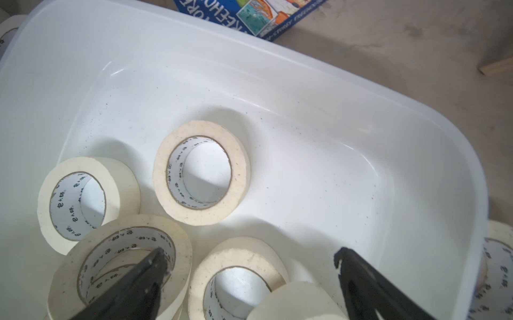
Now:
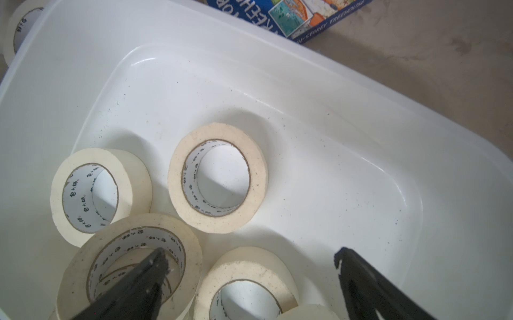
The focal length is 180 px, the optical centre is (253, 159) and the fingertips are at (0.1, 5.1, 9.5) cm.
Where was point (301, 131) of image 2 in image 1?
[278, 121]
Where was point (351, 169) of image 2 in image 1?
[327, 152]
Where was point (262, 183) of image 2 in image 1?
[243, 172]
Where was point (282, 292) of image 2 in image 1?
[270, 273]
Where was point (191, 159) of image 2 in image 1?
[174, 158]
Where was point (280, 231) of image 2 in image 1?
[266, 219]
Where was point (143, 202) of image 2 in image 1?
[131, 205]
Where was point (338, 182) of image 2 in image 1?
[315, 166]
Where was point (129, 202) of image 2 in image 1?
[117, 205]
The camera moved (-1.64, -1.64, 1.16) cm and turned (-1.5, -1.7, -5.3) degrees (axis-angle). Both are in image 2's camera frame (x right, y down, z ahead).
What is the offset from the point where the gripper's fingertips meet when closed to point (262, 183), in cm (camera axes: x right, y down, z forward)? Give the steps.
Match in image 1: (243, 172)
Lens distortion: small, but non-square pixels can throw off triangulation
Depth by eye ≈ 19.5 cm
Right of the camera ≈ 0.9 cm
Down from the camera ≈ 2.4 cm
From the fingertips = (right, down, depth) - fingertips = (0.9, 2.4, 19.5) - (0.1, 5.1, 9.5) = (0.8, -2.7, 10.0) cm
Between the fingers? no
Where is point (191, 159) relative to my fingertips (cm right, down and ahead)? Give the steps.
Match in image 1: (174, 158)
Lens distortion: small
Corrected for the turn = (174, 158) rotated by (1.5, 1.7, 5.3) degrees = (181, 146)
Shift in y = 146 - 159 = -13 px
Pixels from centre = 146 - 159 = -13 px
Depth = (focal length · move down - pixels from centre · move ahead) / shift = (180 · (-1.64) - (-13) · 1.16) / (-13) = (-295.2 - (-15.08)) / (-13) = -280.12 / (-13) = 21.5 cm
Right of the camera = (x - centre x) · depth / focal length = (191 - 253) · 21.5 / 180 = -7.4 cm
Down from the camera = (y - centre y) · depth / focal length = (159 - 159) · 21.5 / 180 = 0.0 cm
From the fingertips = (right, down, depth) - fingertips = (-7.4, 0.0, 21.5) - (0.1, 5.1, 9.5) = (-7.5, -5.1, 12.0) cm
Between the fingers? no
